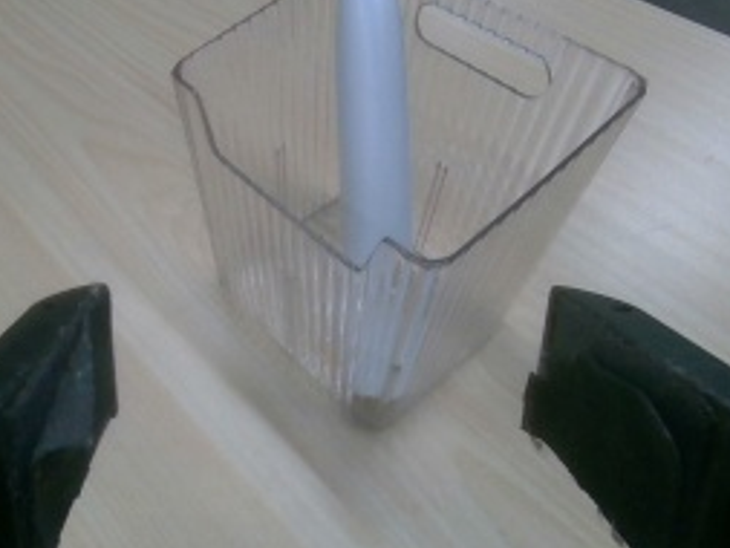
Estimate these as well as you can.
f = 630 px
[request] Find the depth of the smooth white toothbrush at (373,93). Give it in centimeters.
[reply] roughly 20.8 cm
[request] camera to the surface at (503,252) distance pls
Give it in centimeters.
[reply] roughly 18.2 cm
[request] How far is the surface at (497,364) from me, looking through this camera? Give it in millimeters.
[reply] roughly 263 mm
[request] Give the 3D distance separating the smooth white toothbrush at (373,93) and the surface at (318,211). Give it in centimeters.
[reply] roughly 9.8 cm
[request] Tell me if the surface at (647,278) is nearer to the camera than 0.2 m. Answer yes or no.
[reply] no
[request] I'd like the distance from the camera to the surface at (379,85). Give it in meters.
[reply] roughly 0.208 m
